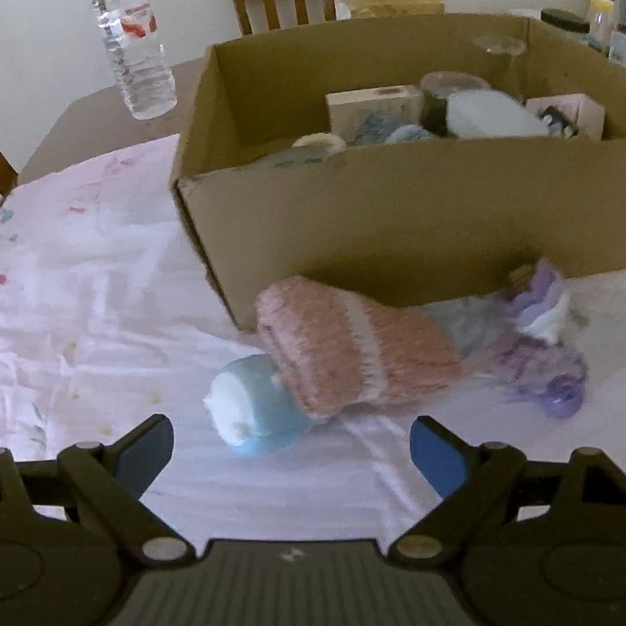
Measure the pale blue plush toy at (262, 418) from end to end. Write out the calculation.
True size ≈ 4.2 cm
Edges: (223, 368), (284, 447)
Apparent size = sqrt((284 - 223)^2 + (447 - 368)^2) = 100 px
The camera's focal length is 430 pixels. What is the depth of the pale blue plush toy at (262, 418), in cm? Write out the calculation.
Depth = focal length * true size / apparent size = 430 * 4.2 / 100 = 18.1 cm
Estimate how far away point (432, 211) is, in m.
0.177
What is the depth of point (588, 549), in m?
0.047
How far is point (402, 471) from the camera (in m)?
0.183
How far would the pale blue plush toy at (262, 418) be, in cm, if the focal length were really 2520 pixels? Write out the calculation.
Depth = focal length * true size / apparent size = 2520 * 4.2 / 100 = 105.8 cm
